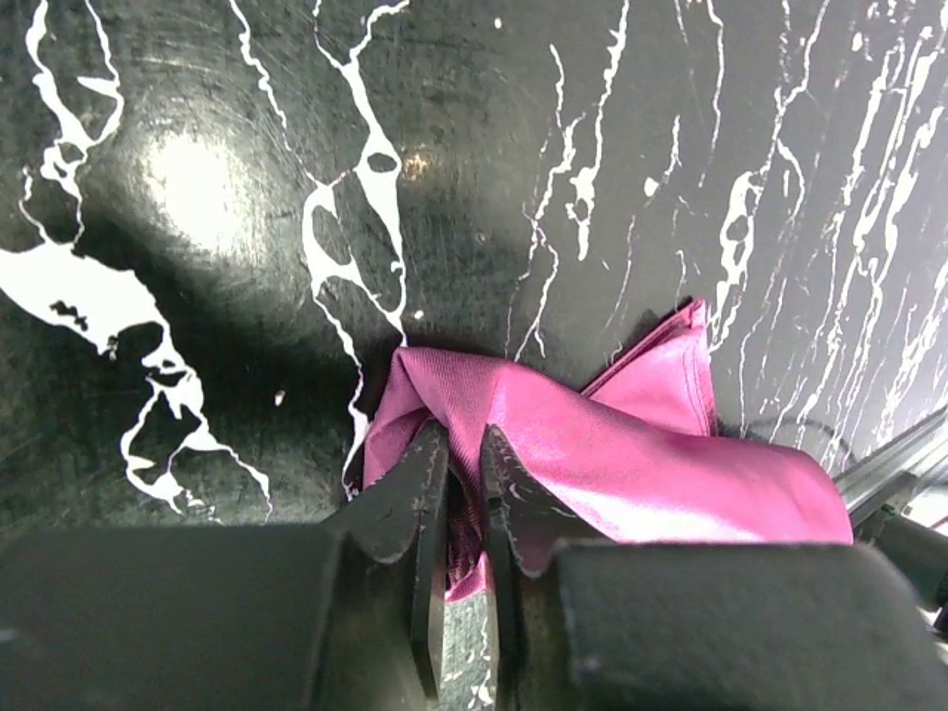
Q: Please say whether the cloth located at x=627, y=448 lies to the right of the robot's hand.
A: Yes.
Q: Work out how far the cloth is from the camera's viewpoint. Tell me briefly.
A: Somewhere near 18.4 centimeters.
